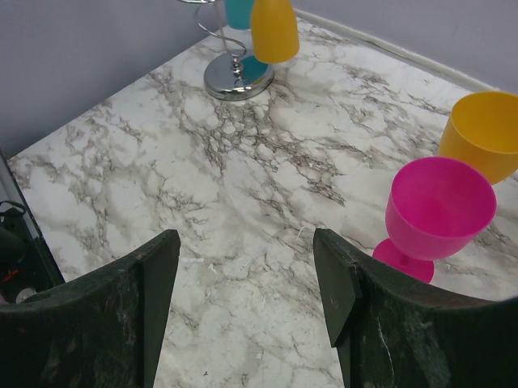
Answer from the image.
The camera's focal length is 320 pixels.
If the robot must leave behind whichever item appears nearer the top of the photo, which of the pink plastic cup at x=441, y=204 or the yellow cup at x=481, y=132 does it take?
the pink plastic cup
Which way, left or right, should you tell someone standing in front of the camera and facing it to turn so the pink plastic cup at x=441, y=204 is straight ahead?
left
